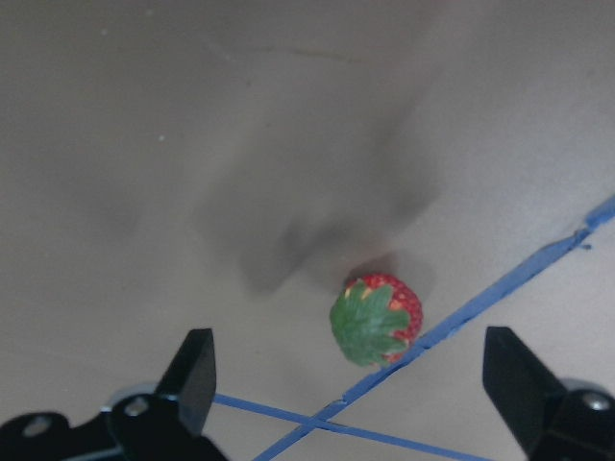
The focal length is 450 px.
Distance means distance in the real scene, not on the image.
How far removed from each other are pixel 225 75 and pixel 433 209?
0.07 metres

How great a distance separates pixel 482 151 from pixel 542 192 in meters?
0.03

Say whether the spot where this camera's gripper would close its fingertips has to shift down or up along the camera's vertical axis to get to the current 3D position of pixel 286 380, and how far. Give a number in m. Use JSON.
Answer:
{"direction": "down", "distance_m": 0.034}

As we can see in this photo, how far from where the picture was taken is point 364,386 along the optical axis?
0.22 meters

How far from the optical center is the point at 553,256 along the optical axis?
6.22 inches

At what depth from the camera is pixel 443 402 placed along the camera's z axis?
0.770 feet

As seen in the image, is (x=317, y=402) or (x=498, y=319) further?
(x=317, y=402)

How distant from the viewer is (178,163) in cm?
12.8

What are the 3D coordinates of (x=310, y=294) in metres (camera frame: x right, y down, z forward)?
(-0.002, 0.025, 0.170)

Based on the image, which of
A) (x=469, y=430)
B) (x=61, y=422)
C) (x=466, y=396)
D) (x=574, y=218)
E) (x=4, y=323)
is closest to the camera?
(x=61, y=422)

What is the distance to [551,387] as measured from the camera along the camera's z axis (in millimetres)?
108

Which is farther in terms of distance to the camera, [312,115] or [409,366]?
[409,366]

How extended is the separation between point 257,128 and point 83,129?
1.83 inches

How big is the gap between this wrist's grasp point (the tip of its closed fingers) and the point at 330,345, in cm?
3.7

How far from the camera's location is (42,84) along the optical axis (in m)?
0.11

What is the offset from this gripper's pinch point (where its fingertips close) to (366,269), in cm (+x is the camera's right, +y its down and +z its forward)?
(0.7, -2.4, 0.2)

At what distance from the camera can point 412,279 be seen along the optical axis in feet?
0.54

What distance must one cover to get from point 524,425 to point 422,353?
8.5 centimetres

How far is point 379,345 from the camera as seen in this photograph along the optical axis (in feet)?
0.47

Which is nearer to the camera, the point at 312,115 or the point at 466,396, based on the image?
the point at 312,115

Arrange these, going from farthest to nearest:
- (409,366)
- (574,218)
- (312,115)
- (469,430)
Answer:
(469,430) > (409,366) > (574,218) > (312,115)

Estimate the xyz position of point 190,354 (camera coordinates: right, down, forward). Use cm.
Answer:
(-3.4, 3.5, 12.4)

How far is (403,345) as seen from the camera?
147mm

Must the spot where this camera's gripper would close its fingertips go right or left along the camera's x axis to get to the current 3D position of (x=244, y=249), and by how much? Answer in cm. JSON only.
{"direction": "left", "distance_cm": 3.5}

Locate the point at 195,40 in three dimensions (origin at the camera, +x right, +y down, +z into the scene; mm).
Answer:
(-28, -44, 104)

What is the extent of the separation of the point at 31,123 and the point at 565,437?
0.469 feet

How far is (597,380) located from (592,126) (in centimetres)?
15.7
